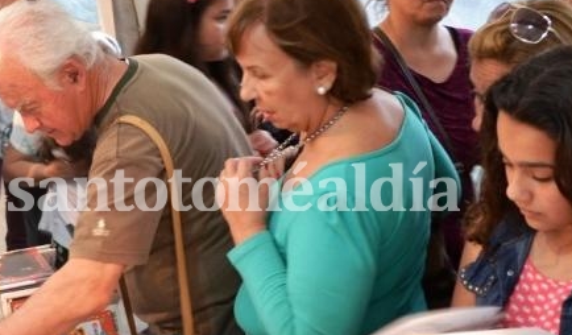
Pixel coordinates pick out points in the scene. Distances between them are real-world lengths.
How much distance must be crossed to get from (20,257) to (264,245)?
1.09 meters

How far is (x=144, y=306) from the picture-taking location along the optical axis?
2.34 meters

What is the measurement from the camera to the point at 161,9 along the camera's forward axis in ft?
11.3

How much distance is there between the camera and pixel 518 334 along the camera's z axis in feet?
4.94

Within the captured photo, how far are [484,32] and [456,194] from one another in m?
0.35

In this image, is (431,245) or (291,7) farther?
(431,245)

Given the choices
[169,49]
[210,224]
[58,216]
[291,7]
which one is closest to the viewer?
[291,7]

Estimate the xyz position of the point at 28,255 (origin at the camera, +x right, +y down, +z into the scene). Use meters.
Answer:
(-0.66, 0.23, 2.80)

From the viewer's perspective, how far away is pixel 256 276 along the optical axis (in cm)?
189

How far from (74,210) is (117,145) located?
6.05 ft

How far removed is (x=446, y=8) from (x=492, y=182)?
1419 mm

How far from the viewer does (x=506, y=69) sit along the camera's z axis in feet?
7.42

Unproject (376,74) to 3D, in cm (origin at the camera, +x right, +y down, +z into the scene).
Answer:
(16, -17, 200)

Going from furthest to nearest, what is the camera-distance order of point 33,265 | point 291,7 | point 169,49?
point 169,49, point 33,265, point 291,7

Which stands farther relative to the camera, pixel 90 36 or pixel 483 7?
pixel 483 7

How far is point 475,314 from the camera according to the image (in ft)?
5.29

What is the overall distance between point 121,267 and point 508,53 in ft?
2.90

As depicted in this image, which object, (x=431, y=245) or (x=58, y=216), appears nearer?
(x=431, y=245)

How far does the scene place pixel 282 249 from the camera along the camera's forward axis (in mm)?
1940

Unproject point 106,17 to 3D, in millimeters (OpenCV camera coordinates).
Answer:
(-1201, -999, 7325)

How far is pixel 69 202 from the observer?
3.95 meters

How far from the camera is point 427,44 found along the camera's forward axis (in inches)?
128

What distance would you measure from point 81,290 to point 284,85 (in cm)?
55
